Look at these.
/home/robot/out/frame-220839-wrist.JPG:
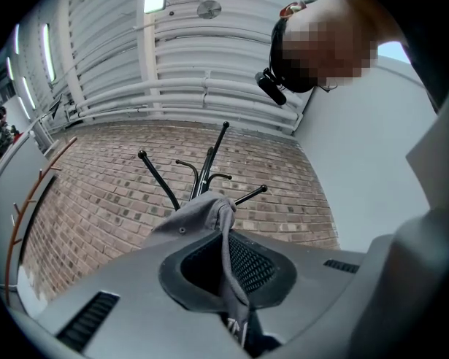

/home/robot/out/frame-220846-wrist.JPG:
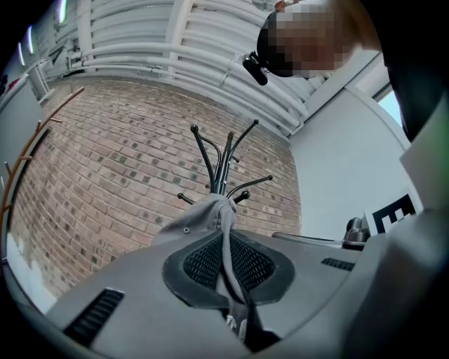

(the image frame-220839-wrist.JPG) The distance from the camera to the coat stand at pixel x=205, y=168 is 37.2 centimetres.
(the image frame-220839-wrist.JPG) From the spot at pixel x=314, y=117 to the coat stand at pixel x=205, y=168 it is 135.2 centimetres.
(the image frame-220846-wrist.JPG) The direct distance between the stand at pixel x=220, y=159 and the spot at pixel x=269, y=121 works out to 119.9 centimetres.
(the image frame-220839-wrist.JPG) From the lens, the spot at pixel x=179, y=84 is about 80.1 centimetres away.
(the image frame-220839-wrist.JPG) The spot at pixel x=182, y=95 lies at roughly 90.3 centimetres from the camera.
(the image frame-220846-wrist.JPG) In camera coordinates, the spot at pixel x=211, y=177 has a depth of 32.4 centimetres.
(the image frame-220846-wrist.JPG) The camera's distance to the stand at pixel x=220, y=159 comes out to 43.0 centimetres.
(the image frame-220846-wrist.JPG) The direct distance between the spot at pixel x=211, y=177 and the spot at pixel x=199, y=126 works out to 66.5 centimetres.
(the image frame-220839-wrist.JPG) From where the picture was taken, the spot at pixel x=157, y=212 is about 52.0 centimetres away.
